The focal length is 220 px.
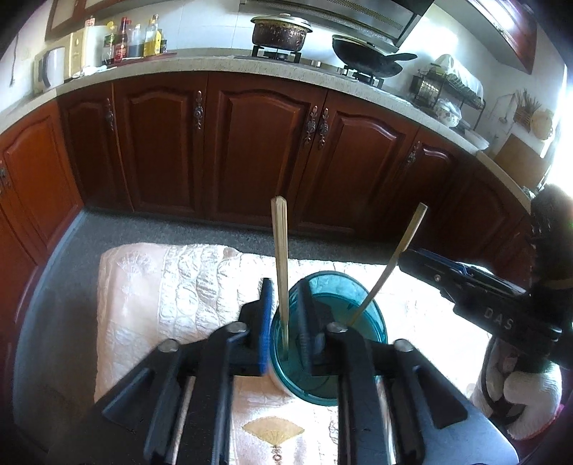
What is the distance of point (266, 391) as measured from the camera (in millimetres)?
226

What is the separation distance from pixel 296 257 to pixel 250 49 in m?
1.155

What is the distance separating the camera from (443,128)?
65.5cm

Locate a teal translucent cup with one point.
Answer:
(325, 388)

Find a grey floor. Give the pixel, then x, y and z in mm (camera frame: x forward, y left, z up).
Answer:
[150,229], at (994, 685, 25)

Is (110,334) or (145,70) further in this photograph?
(145,70)

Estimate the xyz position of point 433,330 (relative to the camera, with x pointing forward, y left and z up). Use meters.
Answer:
(0.318, -0.288, -0.184)

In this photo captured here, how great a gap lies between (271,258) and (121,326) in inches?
9.09

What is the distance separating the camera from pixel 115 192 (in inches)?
33.61

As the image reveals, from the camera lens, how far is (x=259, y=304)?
9.8 centimetres

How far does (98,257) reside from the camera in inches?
31.23

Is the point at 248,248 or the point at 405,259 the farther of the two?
the point at 248,248

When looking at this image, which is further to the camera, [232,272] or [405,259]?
[232,272]

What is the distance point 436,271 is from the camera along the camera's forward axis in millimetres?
127

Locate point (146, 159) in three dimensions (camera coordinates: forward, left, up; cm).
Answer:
(75.8, 57.3, 31.1)

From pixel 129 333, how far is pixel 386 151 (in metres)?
0.953

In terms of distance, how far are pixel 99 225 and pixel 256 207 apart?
908 mm

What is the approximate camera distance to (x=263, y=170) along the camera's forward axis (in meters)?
0.841

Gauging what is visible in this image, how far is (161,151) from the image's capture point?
741 mm

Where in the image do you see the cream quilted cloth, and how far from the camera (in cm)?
(172, 286), 25.5 cm
